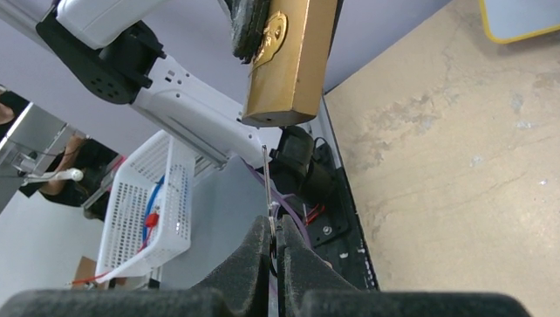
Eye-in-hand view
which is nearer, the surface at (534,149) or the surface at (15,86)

The surface at (534,149).

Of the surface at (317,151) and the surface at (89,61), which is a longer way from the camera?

The surface at (317,151).

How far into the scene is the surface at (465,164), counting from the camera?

About 499 mm.

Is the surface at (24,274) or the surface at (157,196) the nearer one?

The surface at (157,196).

